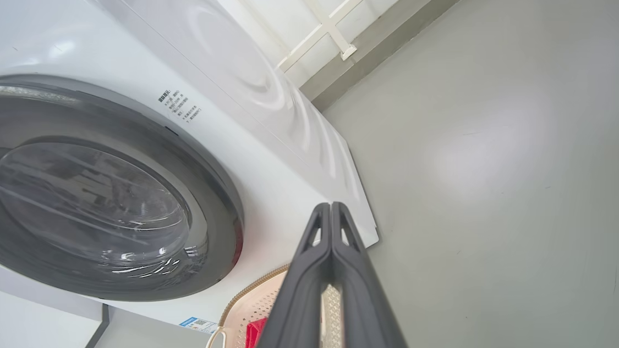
- How far is point (598, 236) from where the picture was taken?
- About 35.4 centimetres.
- How far is point (293, 66) from where the picture was taken?
- About 135.9 centimetres.
- How far is point (340, 11) from where the picture was taken?
- About 115.7 centimetres.
- How far is point (403, 75) from where the picture was taken?
- About 98.8 centimetres.
